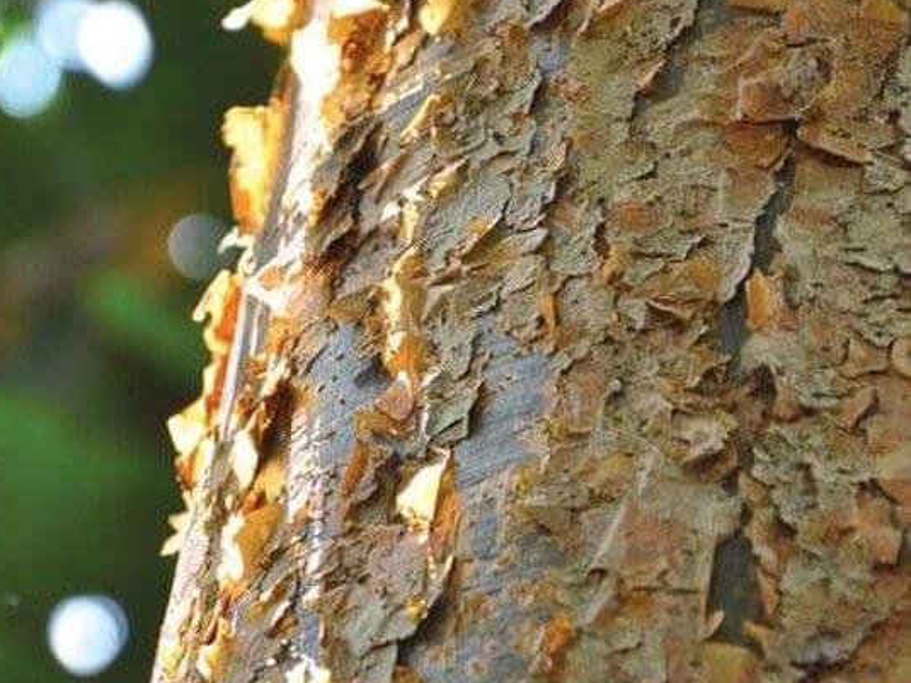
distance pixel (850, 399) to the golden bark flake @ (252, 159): 29 cm
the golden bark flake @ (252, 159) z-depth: 106 cm
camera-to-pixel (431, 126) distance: 93 cm
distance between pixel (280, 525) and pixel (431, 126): 14 cm
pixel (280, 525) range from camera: 89 cm
